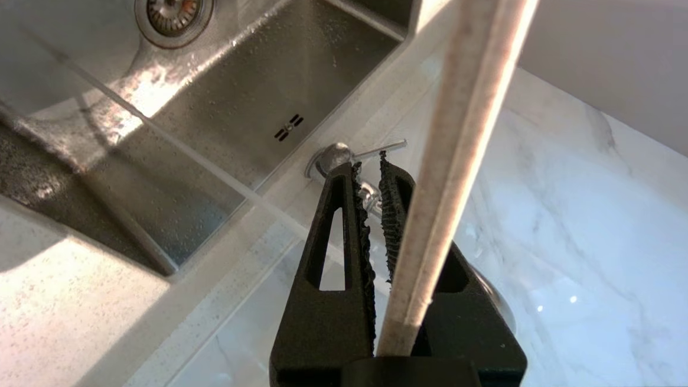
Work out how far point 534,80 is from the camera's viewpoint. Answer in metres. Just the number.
0.721

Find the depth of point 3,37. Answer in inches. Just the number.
13.5

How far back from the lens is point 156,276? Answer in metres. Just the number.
0.404

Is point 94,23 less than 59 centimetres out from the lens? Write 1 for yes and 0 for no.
1

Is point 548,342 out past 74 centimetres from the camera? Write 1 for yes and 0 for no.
0

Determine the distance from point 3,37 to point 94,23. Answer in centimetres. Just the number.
8.5

